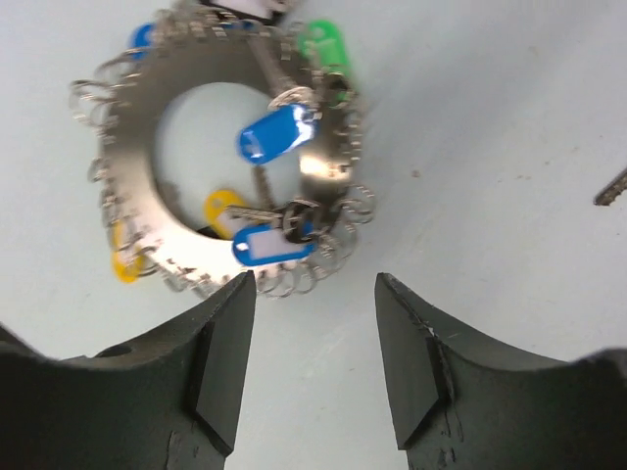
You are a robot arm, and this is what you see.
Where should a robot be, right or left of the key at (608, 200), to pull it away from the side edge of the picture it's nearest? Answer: Left.
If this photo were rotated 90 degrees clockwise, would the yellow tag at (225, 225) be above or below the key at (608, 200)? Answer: Above.
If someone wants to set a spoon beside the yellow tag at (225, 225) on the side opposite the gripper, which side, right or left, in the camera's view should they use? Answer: Left.
